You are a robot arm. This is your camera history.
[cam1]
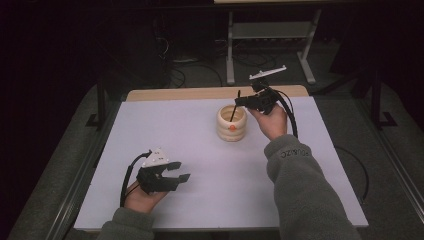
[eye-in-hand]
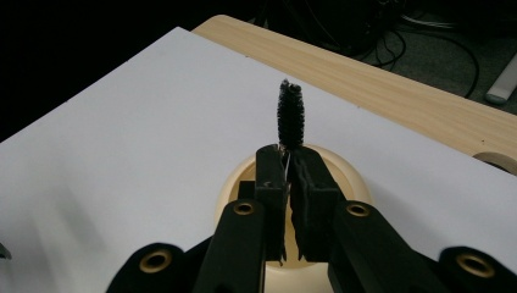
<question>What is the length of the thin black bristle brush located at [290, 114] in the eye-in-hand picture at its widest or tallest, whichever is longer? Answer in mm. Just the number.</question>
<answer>27</answer>
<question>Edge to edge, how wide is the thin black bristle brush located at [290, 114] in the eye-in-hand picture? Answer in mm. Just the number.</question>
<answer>10</answer>
